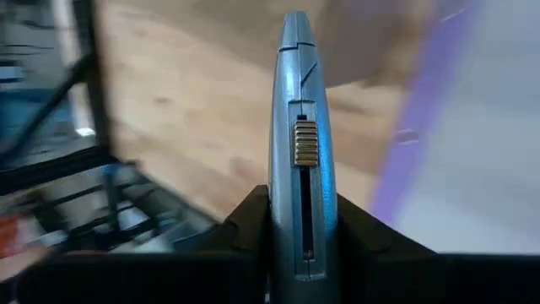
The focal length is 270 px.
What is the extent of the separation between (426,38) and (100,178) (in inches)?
28.94

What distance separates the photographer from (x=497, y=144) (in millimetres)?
219

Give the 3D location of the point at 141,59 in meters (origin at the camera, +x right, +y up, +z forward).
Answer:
(-0.227, 0.164, 0.483)

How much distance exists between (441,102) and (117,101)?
583mm

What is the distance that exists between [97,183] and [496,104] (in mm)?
804

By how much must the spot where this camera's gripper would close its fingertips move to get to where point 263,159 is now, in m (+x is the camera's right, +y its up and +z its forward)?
(-0.018, 0.008, 0.268)

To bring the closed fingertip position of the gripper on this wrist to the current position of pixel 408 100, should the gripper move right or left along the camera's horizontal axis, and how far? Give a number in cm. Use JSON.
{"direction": "right", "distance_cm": 11.8}

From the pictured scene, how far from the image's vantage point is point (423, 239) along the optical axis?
0.904 ft

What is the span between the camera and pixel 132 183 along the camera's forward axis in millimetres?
633

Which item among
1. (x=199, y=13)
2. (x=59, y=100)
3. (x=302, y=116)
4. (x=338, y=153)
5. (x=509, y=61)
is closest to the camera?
(x=302, y=116)

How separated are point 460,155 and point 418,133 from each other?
39mm

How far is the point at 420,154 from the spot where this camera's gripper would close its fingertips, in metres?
0.199

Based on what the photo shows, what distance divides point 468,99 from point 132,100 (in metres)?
0.541

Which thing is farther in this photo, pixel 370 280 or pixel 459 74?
pixel 459 74

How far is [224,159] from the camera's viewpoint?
0.427 m

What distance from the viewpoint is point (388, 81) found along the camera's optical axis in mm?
256

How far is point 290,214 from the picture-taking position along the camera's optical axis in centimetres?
7.5

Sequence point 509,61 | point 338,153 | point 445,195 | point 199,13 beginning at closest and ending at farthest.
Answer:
point 509,61 < point 445,195 < point 338,153 < point 199,13

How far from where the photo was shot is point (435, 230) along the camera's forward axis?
0.266 meters

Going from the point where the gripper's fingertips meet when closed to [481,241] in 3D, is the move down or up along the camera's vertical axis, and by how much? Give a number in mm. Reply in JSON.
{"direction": "down", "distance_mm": 62}

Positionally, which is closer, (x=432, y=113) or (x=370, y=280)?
(x=370, y=280)

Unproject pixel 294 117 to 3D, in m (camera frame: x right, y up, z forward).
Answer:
(0.008, 0.010, 0.084)

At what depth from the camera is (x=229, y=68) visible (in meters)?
0.369

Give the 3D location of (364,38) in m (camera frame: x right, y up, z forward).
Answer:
(0.091, 0.108, 0.258)

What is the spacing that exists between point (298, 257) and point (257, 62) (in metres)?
0.302

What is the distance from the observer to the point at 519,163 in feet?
0.703

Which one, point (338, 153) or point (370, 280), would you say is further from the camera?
point (338, 153)
